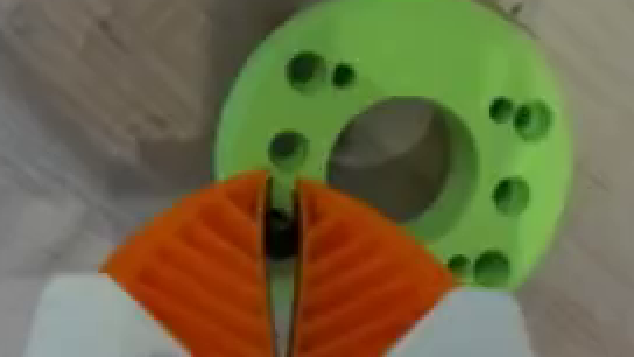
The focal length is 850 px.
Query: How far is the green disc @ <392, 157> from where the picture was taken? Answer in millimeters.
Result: ~236 millimetres.
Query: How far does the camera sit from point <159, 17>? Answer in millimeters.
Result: ~211 millimetres.
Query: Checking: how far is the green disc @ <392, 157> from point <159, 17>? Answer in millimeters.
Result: ~74 millimetres.
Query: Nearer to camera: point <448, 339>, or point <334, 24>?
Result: Point <448, 339>.
